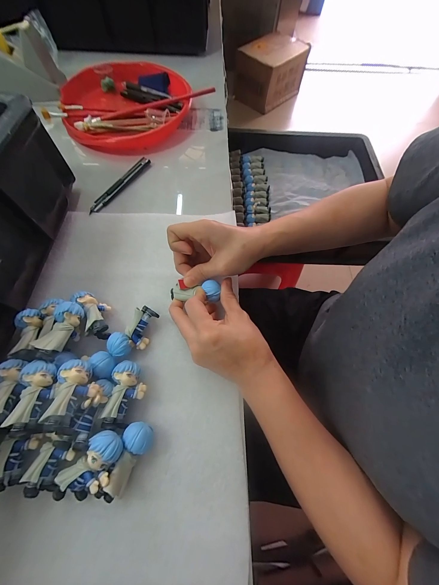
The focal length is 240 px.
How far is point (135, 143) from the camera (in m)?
0.44
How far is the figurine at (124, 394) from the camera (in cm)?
24.1
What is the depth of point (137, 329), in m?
0.26
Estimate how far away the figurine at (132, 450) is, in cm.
21.8
